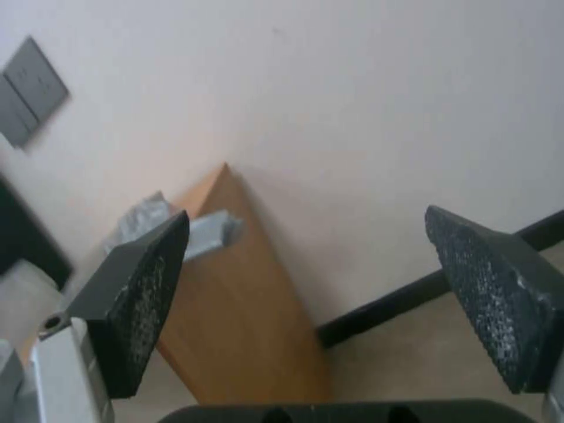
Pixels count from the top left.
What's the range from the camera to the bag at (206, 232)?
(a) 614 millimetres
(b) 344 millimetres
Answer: b
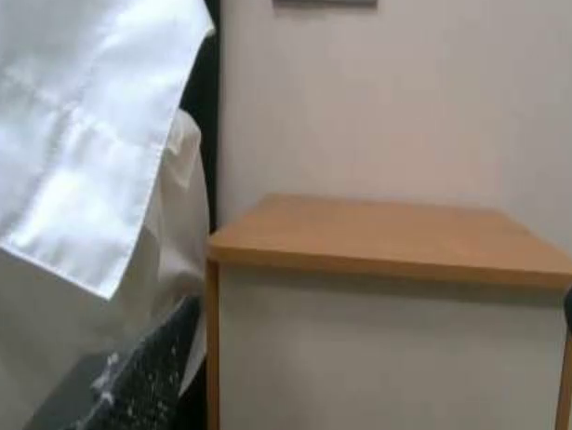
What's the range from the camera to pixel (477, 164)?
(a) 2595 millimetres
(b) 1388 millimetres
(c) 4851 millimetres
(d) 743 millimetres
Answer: d
